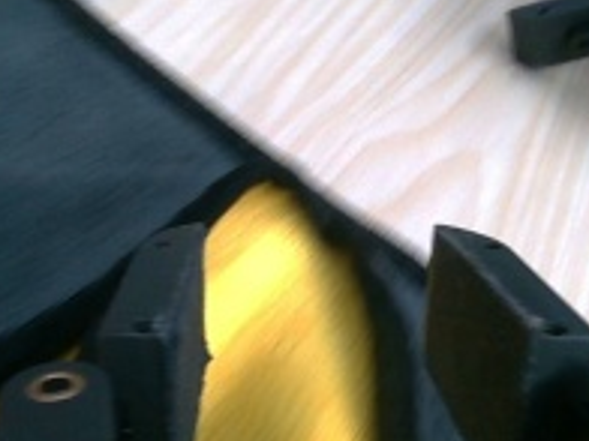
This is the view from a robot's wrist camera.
Need the farther of the point at (359, 175) and the point at (482, 433) from the camera. Answer in a sentence.
It would be the point at (359, 175).

Give me the direct distance from the point at (419, 298) to the point at (109, 352). Measure in inches. A rough figure will do. Tell me briefly.
Somewhere around 4 in.

Could you check which is nearer to the camera, the point at (566, 10) or the point at (109, 352)? Answer in a sentence.
The point at (109, 352) is in front.

Tell me how far into the scene the point at (314, 22) sits, measured from the camera. Measure in inches. A rough figure will do. Tell me briefly.
Somewhere near 9 in.

How much distance separates the camera from the point at (419, 298) (inches)? A rough figure will do. Answer in a sentence.
Its depth is about 7 in.

Looking at this photo, what's the depth of the point at (377, 298) (inches)? A rough figure will do. Answer in a sentence.
It's roughly 6 in from the lens.

